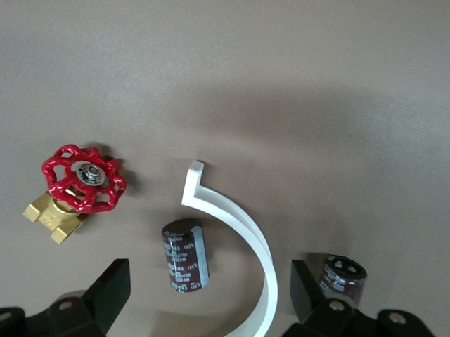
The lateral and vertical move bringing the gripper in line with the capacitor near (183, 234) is 1.9 centimetres left and 1.7 centimetres up.
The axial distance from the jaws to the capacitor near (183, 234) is 2.4 centimetres.
